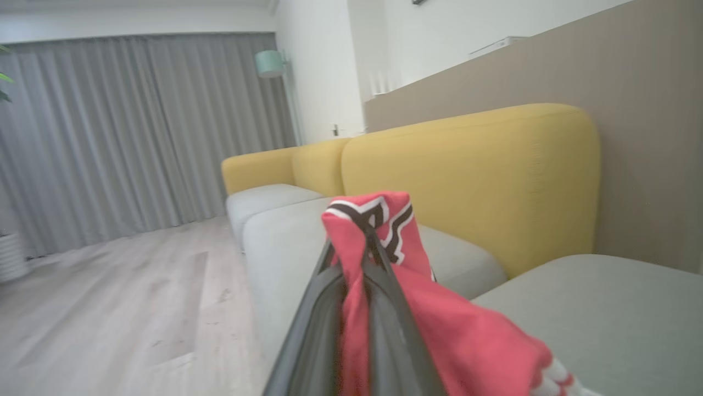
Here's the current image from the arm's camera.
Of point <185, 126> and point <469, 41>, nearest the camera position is point <469, 41>.
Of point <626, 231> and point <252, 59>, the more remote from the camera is point <252, 59>.
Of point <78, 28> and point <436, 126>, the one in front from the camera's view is point <436, 126>.
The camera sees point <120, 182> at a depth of 2.81 m.
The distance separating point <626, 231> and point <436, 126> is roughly 0.60 m.
